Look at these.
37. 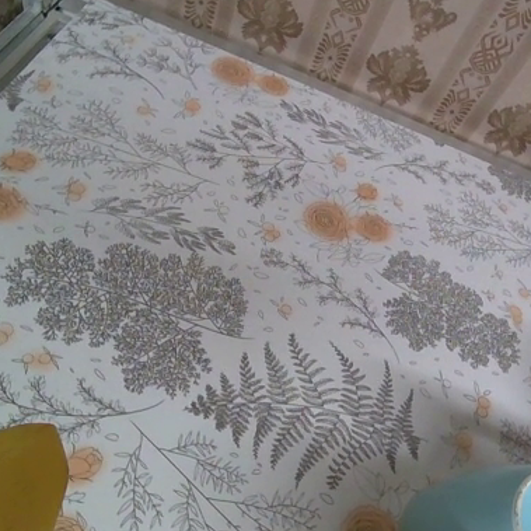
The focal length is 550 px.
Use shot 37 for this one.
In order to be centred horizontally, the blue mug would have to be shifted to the left.
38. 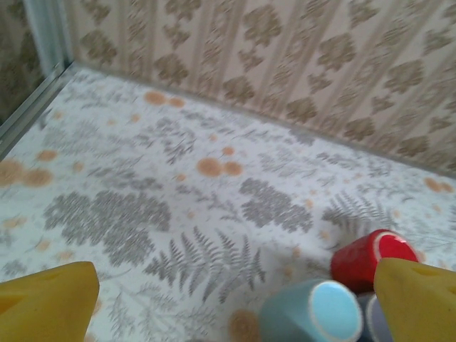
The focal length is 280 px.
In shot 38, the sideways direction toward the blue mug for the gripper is right.
